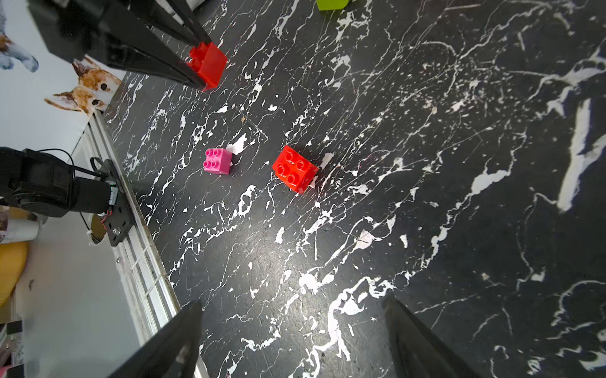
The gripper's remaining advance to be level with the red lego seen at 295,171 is 14.2 centimetres.
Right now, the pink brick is 24.6 centimetres from the gripper tips.
